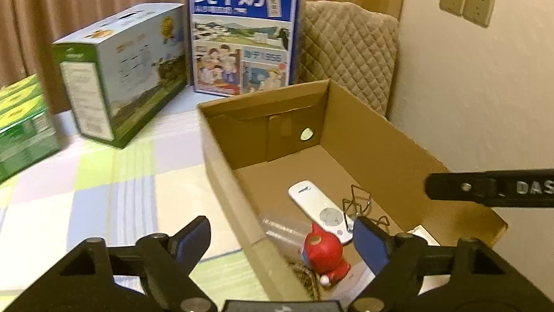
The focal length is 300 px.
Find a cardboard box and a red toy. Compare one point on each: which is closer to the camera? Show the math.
Cardboard box: at (122, 66), depth ≈ 42.8 cm
Red toy: at (322, 252), depth ≈ 28.3 cm
Compare the depths: 28.3 < 42.8
Answer: red toy
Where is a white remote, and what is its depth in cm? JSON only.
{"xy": [304, 193], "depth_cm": 41.2}
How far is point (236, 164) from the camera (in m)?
0.452
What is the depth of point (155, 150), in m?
0.483
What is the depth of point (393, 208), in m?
0.391
